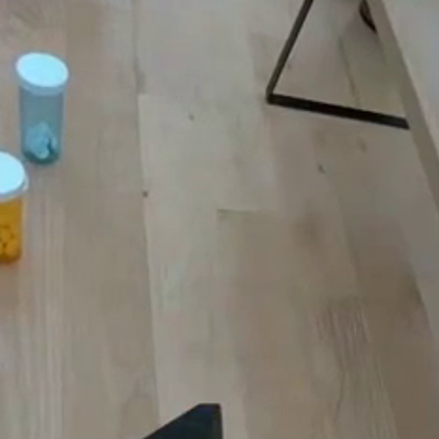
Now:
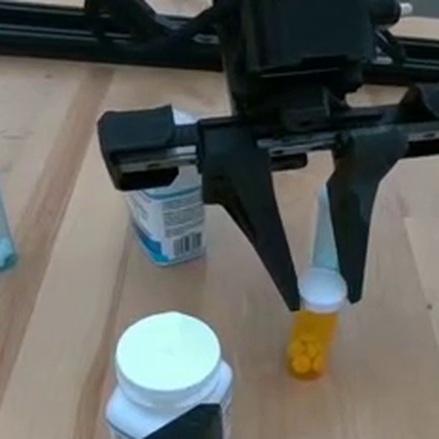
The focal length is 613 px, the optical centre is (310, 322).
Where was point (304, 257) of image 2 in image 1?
[15, 128]
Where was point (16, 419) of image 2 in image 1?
out of view
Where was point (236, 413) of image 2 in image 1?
out of view
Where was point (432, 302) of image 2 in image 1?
[149, 189]
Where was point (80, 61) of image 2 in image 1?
out of view
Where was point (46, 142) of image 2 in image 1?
out of view
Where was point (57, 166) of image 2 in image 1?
out of view
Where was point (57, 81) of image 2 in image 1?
out of view
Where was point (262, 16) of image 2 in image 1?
out of view
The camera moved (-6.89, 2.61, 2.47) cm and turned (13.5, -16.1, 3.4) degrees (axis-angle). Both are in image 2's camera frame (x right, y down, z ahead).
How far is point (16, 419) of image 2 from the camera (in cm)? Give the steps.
In image 1: out of view, so can't triangulate
Depth ≈ 29.8 cm
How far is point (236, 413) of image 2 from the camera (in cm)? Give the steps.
In image 1: out of view, so can't triangulate
Depth ≈ 31.5 cm
